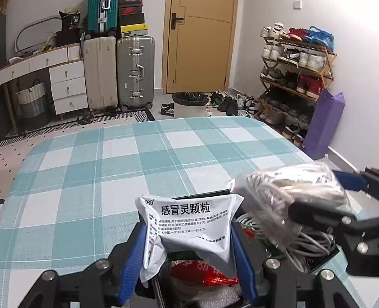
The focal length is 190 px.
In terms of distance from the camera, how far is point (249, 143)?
0.459 m

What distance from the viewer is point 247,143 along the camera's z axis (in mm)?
455

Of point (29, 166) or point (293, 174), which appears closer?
point (293, 174)

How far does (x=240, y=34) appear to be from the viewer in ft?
7.124

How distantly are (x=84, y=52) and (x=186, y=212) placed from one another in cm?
179.5

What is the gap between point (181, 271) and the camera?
0.414 ft

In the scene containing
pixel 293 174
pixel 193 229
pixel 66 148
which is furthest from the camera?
pixel 66 148

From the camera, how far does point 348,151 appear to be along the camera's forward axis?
1133mm

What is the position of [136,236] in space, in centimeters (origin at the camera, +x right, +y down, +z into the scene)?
(-2.8, 4.4, 9.4)

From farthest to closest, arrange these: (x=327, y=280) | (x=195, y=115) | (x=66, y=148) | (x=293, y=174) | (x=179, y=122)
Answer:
1. (x=195, y=115)
2. (x=179, y=122)
3. (x=66, y=148)
4. (x=293, y=174)
5. (x=327, y=280)

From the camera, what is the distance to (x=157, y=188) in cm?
29.8

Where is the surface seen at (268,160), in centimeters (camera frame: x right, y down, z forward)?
(17.4, 1.2, 39.9)

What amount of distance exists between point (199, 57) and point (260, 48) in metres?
0.759

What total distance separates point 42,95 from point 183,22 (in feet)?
5.640

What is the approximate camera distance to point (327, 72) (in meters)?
1.126

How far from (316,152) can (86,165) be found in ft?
4.868

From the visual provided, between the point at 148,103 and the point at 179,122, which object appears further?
the point at 148,103

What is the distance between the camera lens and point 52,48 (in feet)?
4.006

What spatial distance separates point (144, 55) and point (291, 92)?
4.484ft

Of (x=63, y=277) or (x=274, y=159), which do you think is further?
(x=274, y=159)

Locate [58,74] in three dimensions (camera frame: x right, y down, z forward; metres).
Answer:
(-1.169, -0.760, 1.339)

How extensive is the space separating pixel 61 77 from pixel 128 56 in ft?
2.100

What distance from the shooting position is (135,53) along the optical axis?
151.7 cm
